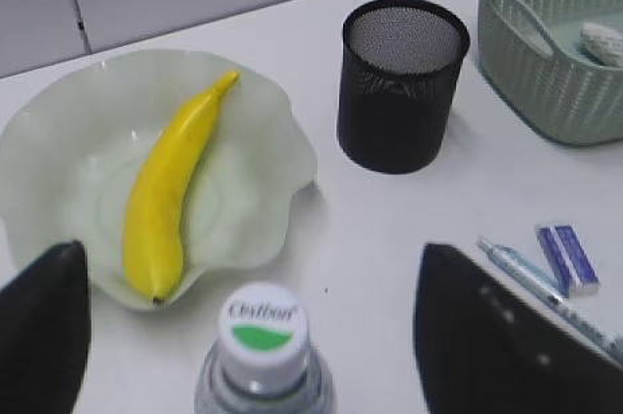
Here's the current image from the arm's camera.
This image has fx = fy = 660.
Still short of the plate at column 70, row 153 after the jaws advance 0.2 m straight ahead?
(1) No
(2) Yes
2
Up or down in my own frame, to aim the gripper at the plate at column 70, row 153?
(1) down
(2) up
1
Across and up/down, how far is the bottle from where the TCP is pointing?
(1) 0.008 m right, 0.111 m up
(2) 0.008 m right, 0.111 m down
2
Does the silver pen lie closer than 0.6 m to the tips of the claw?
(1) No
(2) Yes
2
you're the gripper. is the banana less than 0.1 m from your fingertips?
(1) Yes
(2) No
2
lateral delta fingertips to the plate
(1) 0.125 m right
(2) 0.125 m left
2
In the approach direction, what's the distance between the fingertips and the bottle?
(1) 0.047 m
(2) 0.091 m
2
